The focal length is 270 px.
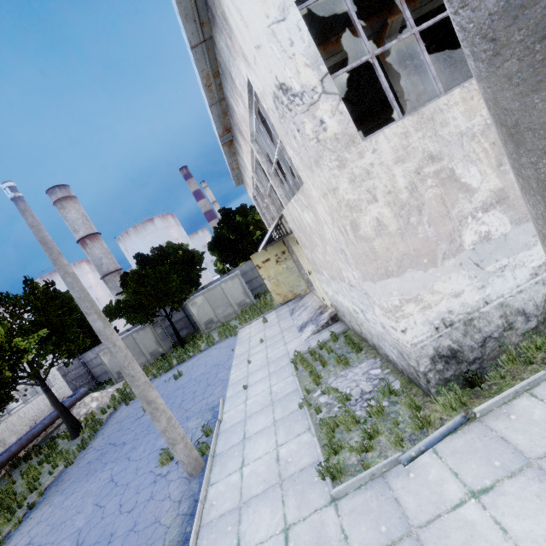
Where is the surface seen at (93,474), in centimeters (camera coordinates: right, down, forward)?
(-707, 794, 1074)

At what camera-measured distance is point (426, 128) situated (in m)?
5.09

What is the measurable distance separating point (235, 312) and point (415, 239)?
68.2ft

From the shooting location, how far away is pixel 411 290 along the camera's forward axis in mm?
5371

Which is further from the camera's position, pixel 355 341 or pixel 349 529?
pixel 355 341

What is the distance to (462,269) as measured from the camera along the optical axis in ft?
17.7

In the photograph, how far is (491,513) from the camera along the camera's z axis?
3.69 meters

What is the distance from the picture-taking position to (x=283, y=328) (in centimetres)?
1515

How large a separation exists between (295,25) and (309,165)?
91.8 inches

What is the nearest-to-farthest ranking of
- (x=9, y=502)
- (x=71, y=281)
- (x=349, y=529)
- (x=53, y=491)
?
1. (x=349, y=529)
2. (x=71, y=281)
3. (x=53, y=491)
4. (x=9, y=502)

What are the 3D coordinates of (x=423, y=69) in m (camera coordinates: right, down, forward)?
(11.16, -15.08, 20.23)

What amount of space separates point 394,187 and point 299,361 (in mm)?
7137

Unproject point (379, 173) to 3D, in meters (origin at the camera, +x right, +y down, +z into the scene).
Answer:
(1.99, -1.86, 5.11)

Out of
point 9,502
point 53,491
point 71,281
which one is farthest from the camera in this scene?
point 9,502

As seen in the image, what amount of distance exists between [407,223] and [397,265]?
82 cm

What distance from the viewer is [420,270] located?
5.34 metres

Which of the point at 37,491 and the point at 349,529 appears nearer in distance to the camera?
the point at 349,529

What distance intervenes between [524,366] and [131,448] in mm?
13261

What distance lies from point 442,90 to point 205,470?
10526 mm

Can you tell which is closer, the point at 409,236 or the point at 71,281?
the point at 409,236

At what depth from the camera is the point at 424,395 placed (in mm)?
6043

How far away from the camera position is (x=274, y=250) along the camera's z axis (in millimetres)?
17625

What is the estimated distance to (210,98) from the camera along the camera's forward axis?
9742 mm
